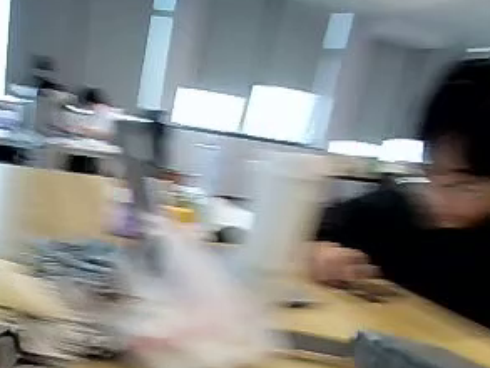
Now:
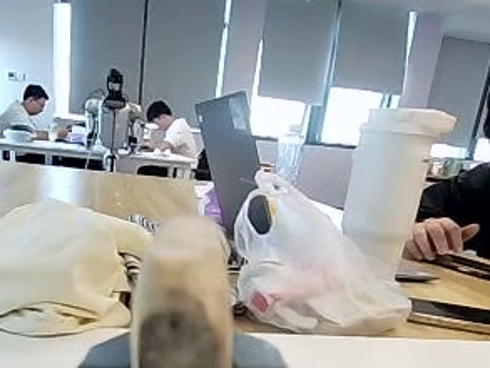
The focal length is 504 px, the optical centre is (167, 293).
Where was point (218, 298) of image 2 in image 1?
moved
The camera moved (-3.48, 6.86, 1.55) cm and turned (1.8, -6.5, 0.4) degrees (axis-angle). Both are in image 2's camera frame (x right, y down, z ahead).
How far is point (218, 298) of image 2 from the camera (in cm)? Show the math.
Match in image 1: it moved, so can't triangulate
Estimated depth ≈ 6.2 cm
